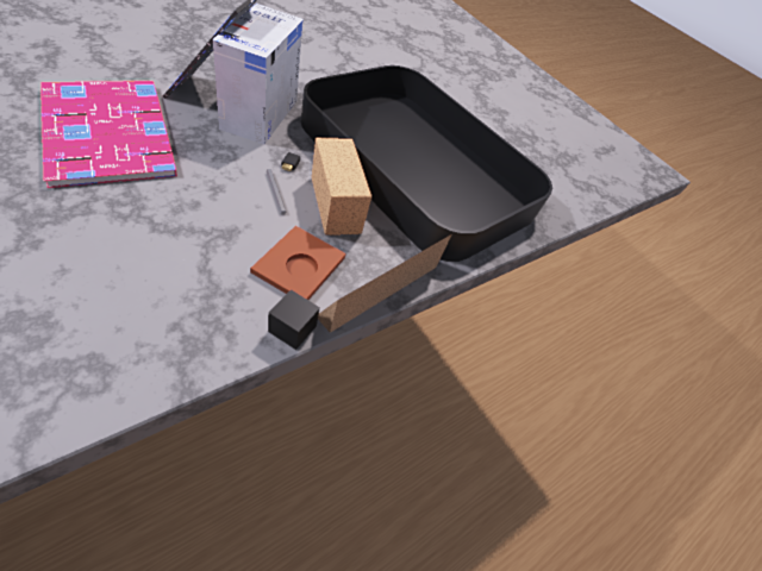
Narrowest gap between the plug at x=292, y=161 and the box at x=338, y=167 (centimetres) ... 2.2 cm
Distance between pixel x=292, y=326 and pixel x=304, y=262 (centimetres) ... 10.5 cm
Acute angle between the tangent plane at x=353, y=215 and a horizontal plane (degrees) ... 90 degrees
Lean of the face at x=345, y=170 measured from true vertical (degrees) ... 90 degrees
